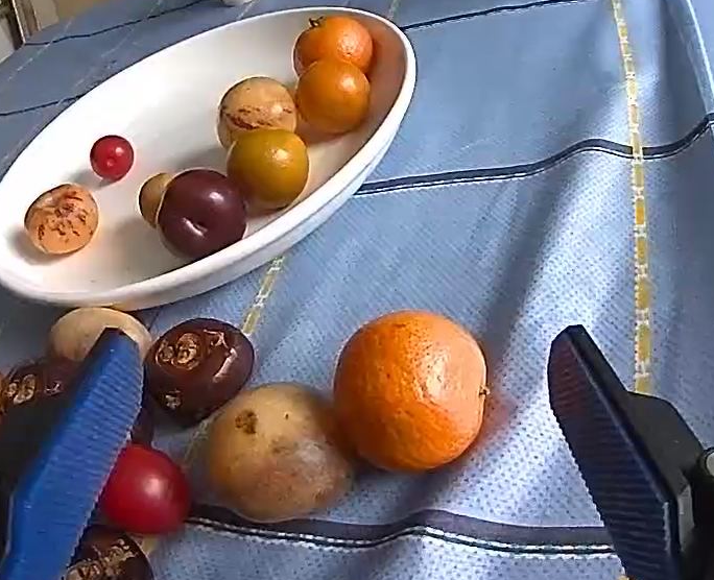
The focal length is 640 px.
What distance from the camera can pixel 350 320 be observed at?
0.247 metres

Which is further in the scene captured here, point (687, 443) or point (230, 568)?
point (230, 568)

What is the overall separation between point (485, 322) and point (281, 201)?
111 millimetres

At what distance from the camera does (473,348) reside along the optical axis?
18.1cm

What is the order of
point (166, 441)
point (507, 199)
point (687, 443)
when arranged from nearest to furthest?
point (687, 443) < point (166, 441) < point (507, 199)

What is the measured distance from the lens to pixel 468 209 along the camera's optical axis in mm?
266

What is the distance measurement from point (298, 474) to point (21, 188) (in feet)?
0.928

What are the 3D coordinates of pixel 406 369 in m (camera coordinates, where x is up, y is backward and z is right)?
(-0.021, -0.170, 0.013)

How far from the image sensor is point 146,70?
1.354 ft

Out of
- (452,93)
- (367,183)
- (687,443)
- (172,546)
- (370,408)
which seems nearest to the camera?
(687,443)

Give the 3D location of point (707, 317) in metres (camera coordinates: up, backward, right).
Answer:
(-0.013, -0.186, 0.112)

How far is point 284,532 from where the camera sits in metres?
0.192

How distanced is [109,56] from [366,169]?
1.422 ft

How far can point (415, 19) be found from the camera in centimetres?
40.6

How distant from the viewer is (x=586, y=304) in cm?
21.1

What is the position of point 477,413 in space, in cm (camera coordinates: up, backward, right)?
(-3.5, -17.7, 3.3)

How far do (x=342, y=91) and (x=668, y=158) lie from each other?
6.10 inches

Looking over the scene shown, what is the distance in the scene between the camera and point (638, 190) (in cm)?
23.6

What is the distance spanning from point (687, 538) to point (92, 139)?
1.359 feet

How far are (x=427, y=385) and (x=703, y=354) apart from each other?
0.289 feet

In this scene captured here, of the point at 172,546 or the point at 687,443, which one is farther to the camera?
the point at 172,546

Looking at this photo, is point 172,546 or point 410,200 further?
point 410,200

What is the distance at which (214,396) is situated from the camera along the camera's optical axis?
0.224 m
